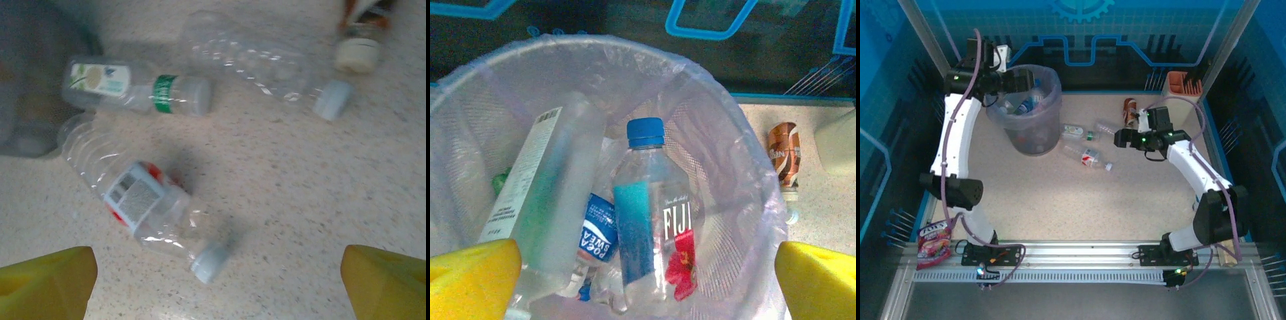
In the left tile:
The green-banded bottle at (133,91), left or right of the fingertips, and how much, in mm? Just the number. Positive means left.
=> +83
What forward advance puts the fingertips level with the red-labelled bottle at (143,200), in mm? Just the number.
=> 120
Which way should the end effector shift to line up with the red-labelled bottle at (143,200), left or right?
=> left
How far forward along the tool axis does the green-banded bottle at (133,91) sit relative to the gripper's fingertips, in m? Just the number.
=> 0.20
